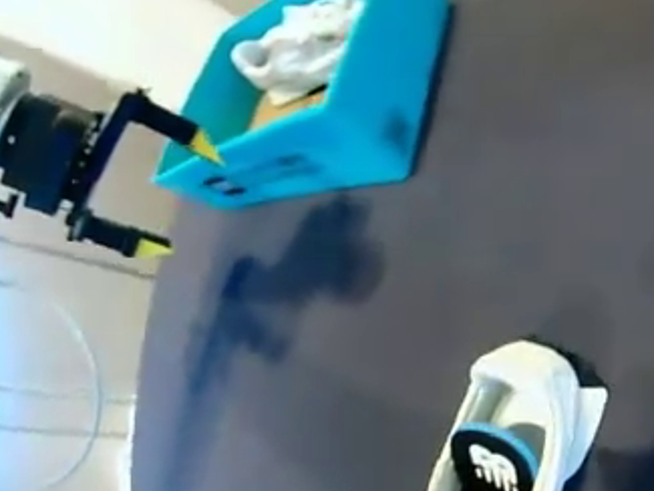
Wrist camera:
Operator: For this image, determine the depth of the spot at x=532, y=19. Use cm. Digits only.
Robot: 42.4
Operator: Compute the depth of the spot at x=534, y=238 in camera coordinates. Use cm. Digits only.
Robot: 33.5
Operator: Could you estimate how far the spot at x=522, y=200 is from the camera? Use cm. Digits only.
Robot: 35.6
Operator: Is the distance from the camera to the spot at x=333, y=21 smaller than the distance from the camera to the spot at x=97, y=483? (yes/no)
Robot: yes
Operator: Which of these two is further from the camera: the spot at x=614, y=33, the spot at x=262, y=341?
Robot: spot at x=262, y=341
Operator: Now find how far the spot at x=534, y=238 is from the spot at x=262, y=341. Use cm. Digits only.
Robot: 35.1
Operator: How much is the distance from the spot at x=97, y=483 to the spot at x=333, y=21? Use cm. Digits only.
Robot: 198.4
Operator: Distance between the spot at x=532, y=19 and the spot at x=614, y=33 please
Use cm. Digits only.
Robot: 10.6
